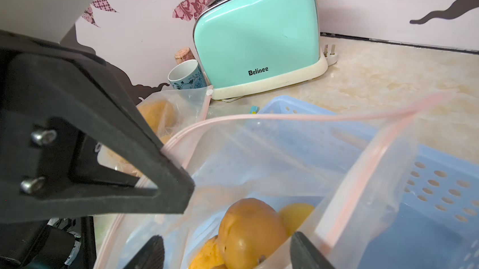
Query: From the camera's view, which way would the mint toaster have to be slid to move it away from the gripper, left or right?
Result: right
Query: Scanning the gripper left-to-right across the camera view, does it line up with the mint toaster before or after crossing where it is now?
Result: after
Query: Judging by the camera image, is 'the gripper is not to the left of the blue floral mug' true or false?
Result: true
